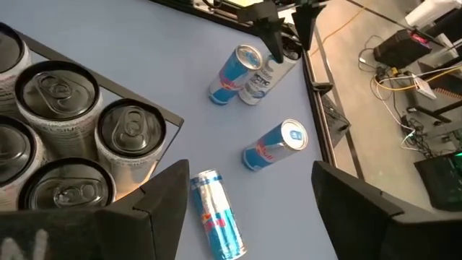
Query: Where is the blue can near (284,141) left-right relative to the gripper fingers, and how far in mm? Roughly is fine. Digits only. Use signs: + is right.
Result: 64
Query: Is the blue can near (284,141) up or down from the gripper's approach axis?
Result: down
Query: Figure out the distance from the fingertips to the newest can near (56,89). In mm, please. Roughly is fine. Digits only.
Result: 168
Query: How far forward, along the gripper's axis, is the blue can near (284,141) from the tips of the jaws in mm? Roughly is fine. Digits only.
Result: 229
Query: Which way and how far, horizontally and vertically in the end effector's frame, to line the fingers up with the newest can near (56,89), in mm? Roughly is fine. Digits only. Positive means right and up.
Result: (-146, 24)
